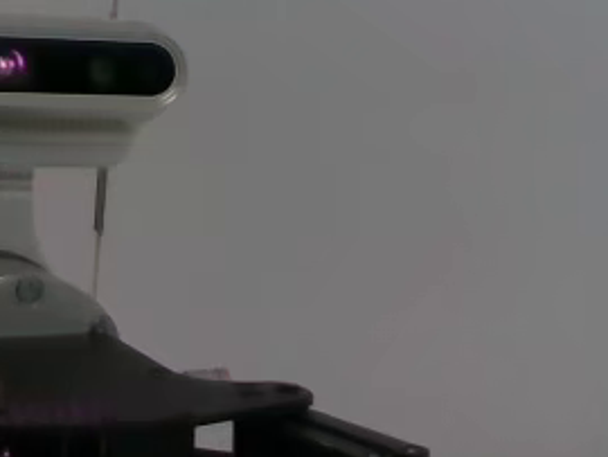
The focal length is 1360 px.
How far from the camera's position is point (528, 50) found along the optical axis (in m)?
0.803

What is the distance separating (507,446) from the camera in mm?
849

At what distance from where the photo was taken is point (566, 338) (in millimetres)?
844

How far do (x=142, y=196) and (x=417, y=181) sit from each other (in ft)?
0.528

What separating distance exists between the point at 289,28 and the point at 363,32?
4.3cm

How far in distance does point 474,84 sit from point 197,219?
0.584ft

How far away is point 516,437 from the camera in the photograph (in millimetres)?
849

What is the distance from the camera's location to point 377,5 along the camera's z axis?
0.775m

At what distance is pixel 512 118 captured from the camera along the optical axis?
0.809 meters

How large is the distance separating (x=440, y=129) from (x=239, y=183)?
12.1 cm

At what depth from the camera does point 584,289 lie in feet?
2.757

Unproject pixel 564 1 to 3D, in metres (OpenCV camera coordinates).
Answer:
(0.148, -0.131, 0.802)

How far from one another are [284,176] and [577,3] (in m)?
0.196

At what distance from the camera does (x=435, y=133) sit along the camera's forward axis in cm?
79.9

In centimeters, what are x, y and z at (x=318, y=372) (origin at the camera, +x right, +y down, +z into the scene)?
(0.8, 8.5, 81.0)

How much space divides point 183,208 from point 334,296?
10.5cm

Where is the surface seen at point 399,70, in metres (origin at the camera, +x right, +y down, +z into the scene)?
(0.054, -0.090, 0.786)

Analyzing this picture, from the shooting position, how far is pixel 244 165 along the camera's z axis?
774 mm
